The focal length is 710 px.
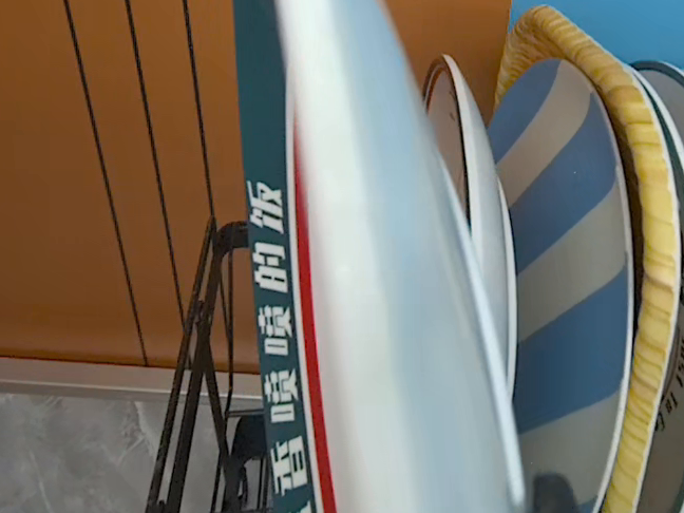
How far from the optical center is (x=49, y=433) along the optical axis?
63.9cm

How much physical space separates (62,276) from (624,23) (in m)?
0.475

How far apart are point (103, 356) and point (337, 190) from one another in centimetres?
64.6

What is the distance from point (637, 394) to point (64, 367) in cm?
56.3

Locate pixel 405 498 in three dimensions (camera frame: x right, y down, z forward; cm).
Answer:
(0.8, 2.4, 8.6)

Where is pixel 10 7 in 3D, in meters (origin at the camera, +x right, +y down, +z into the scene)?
(-0.203, -0.151, 0.483)

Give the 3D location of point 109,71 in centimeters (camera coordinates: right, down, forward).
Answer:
(-14.9, -11.9, 50.3)

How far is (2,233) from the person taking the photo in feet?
2.034

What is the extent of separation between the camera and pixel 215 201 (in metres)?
0.565

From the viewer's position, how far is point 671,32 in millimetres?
409

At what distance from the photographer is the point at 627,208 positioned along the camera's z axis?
227 millimetres

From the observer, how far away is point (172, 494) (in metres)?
0.320

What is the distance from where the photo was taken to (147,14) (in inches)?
18.45

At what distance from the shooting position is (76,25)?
0.484m

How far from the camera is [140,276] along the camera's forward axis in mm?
630
